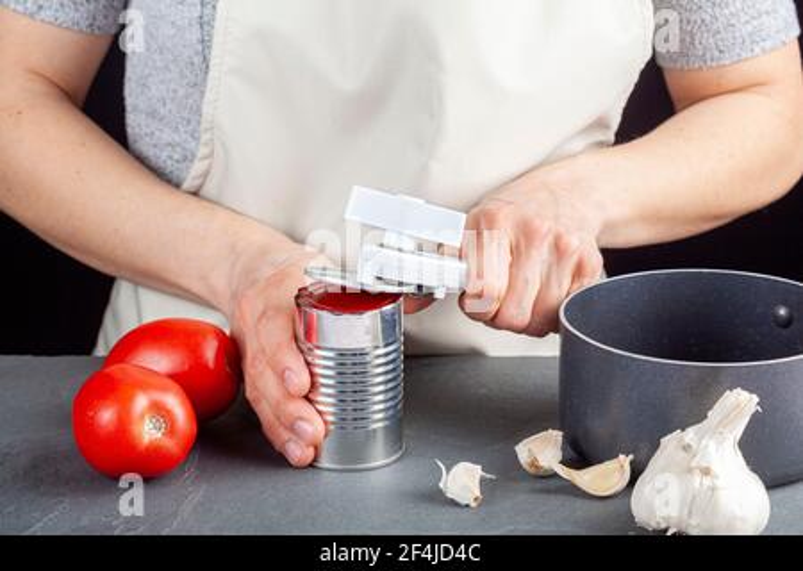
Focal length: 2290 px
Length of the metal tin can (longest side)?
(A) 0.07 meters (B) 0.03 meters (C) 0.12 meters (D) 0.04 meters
(C) 0.12 meters
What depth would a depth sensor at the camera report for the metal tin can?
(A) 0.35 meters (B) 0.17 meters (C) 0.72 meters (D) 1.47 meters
(D) 1.47 meters
